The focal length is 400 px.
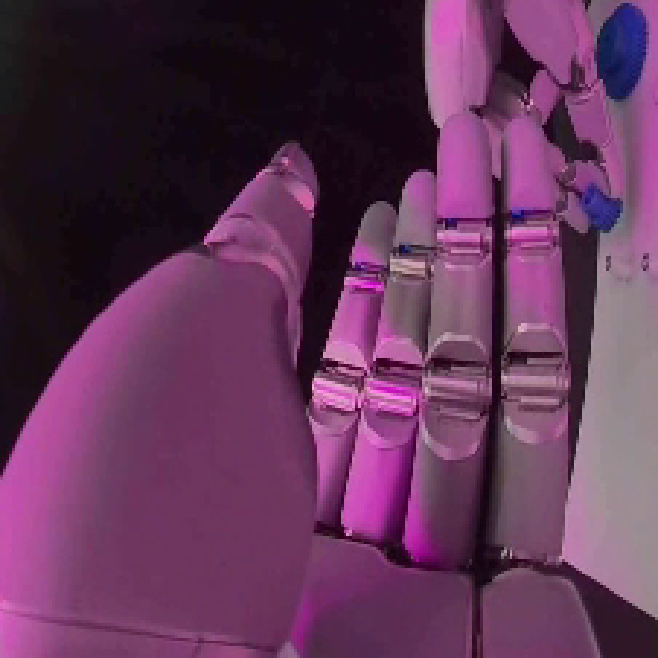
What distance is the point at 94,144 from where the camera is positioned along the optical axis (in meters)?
0.689

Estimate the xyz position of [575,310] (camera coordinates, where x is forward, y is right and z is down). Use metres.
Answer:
(0.286, 0.196, -0.010)

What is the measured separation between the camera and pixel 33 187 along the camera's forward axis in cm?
69.6

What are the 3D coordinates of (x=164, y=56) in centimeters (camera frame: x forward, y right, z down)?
(69.7, -33.1, -45.8)

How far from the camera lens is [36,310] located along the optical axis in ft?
2.166

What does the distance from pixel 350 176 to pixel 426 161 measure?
128 millimetres

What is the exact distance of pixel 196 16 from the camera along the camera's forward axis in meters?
0.701

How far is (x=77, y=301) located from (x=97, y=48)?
500 millimetres

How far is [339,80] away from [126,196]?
1.426 ft

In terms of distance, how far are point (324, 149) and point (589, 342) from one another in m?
0.491

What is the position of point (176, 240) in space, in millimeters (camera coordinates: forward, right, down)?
(640, -263, -123)

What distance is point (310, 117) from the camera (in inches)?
25.51

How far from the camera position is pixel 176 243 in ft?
2.093

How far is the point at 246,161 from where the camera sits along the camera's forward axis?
2.130 ft

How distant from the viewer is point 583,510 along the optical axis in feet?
0.795

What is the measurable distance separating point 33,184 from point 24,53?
1.266 ft

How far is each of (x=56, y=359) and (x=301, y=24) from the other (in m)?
0.711

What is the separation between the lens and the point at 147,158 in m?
0.670
